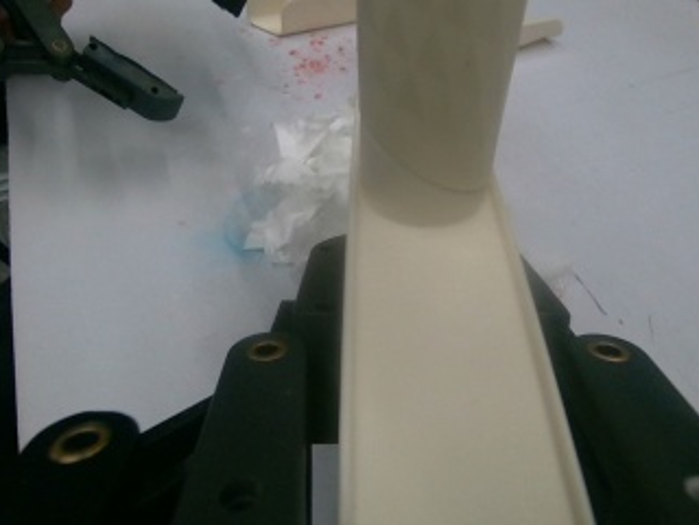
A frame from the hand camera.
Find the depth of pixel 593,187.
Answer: About 22.8 cm
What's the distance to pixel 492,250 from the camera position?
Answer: About 8.7 cm
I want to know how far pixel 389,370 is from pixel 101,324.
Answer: About 14.3 cm
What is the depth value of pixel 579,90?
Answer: About 28.1 cm
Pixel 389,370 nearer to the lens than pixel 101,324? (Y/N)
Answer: Y
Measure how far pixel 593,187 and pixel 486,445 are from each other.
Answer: About 20.3 cm
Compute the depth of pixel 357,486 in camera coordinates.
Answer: About 6.2 cm
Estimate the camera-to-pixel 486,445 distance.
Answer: About 6.4 cm
